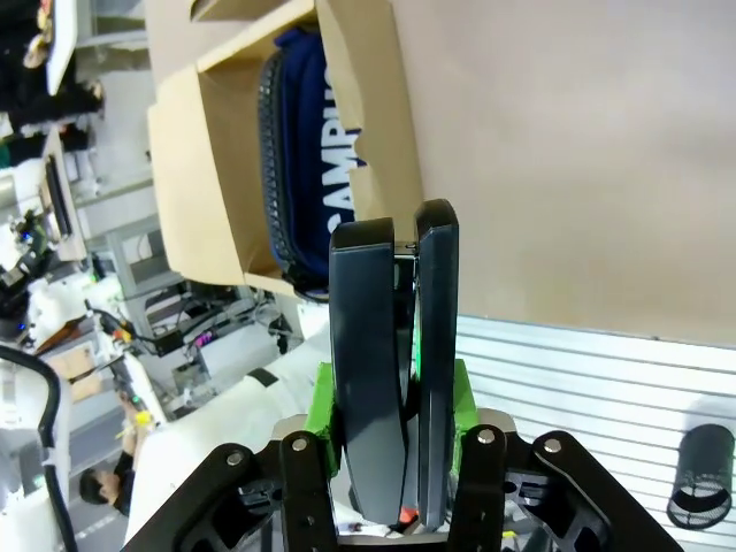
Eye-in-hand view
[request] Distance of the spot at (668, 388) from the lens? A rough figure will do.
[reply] Close to 0.38 metres.
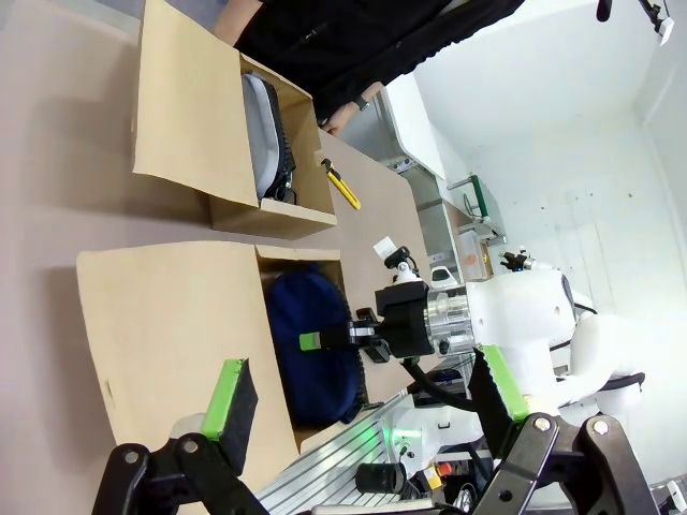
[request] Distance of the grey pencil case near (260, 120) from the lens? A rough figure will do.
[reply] Close to 0.49 metres.
